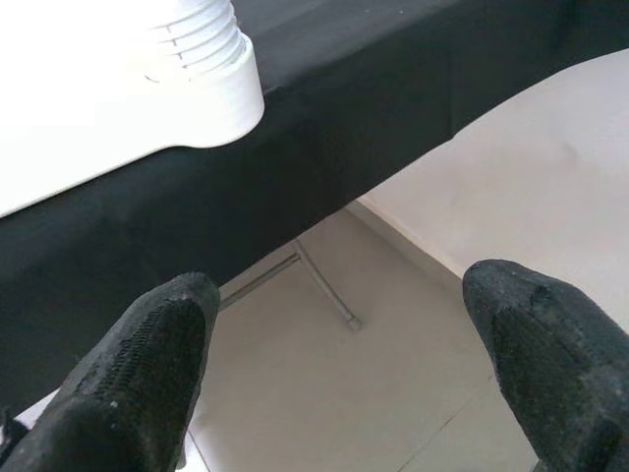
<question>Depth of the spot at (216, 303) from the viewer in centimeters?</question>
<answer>9.9</answer>
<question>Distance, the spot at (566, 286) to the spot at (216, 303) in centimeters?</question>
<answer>7.6</answer>
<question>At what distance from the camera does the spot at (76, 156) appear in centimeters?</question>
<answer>22.8</answer>
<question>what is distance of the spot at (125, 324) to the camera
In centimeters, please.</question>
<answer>7.2</answer>
